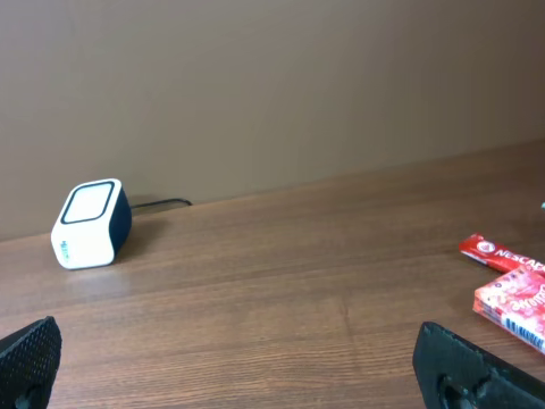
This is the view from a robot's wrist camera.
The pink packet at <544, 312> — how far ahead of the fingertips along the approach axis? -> Moving straight along its axis, the tool tip reaches the level of the pink packet at <544, 312> after 145 mm.
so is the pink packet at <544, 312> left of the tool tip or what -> Nope.
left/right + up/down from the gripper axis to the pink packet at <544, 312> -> To center the pink packet at <544, 312> on the tool axis, the gripper moves 230 mm right and 118 mm down.
